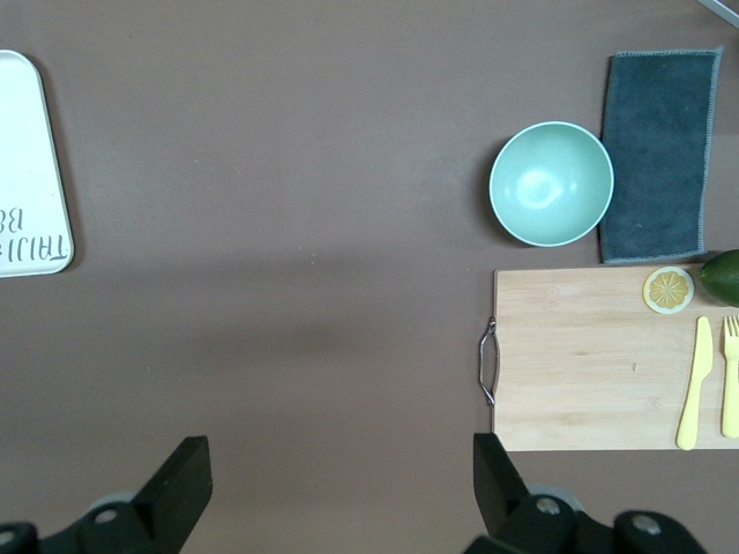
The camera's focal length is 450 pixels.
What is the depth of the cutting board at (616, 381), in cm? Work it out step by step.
Real size ≈ 23.8 cm
Opposite edges: (616, 266), (617, 449)
Apparent size = sqrt((617 - 616)^2 + (449 - 266)^2) = 183 px
Distance from the camera = focal length * real size / apparent size = 450 * 23.8 / 183 = 58.5 cm
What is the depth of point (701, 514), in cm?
58.7
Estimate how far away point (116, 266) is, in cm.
56.7
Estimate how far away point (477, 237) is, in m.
0.546
